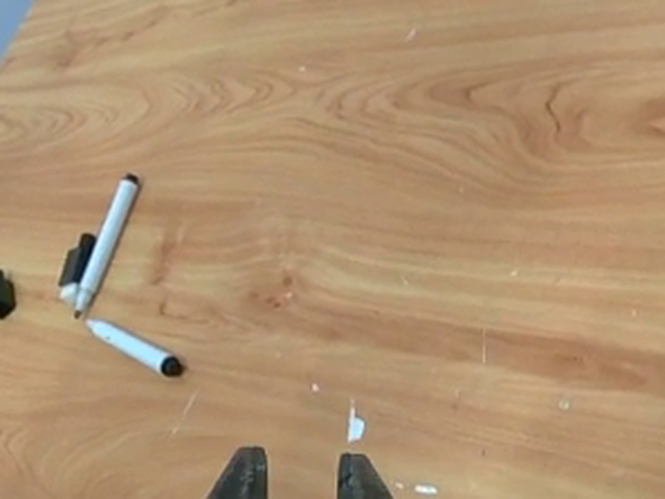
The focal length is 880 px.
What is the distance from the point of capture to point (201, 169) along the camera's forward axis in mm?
465

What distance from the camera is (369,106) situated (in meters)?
0.410

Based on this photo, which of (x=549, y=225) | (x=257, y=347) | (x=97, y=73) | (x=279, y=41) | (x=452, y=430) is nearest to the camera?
(x=452, y=430)

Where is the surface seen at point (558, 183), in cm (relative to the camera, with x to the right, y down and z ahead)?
(8.1, -2.3, 32.3)

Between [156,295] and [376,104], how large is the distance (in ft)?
0.464

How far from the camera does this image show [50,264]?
20.17 inches

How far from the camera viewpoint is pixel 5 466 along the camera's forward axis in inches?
17.29

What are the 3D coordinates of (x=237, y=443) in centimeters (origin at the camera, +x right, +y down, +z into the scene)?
(-3.9, 8.0, 35.1)

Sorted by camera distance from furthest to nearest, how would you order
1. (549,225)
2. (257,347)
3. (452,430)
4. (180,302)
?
(180,302) > (257,347) > (549,225) > (452,430)

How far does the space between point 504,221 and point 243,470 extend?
0.707 ft

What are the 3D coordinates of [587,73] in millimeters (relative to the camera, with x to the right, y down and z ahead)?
(96, -66, 343)

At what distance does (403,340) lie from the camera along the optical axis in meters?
0.328

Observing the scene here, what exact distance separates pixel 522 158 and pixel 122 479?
21.9 centimetres

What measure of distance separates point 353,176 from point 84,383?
6.79 inches

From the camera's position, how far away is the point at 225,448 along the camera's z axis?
0.354 meters

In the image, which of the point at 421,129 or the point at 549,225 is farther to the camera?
the point at 421,129

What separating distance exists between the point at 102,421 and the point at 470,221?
0.201m

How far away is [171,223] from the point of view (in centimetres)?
45.7

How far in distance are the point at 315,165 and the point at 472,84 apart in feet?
0.264

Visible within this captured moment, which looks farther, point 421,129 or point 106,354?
point 106,354

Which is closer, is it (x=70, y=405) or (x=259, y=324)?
(x=259, y=324)

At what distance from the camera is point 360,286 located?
356 millimetres

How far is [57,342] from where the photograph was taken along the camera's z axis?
0.466 metres
